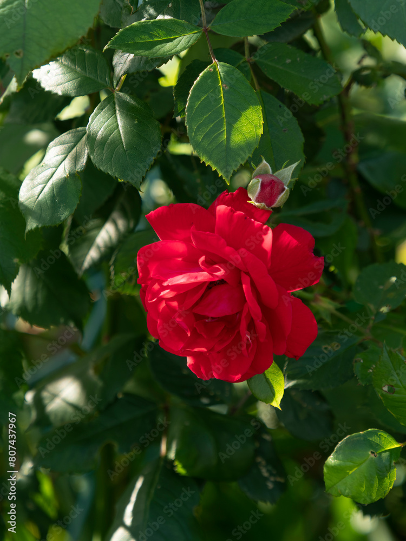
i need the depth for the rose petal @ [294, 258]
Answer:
It's about 245 millimeters away.
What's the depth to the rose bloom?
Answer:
Somewhere near 244 millimeters.
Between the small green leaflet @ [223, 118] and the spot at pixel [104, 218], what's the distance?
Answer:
My estimate is 131 millimeters.
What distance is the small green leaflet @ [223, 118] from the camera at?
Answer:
About 249 millimeters.
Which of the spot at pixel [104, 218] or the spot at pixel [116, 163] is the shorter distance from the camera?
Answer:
The spot at pixel [116, 163] is closer.
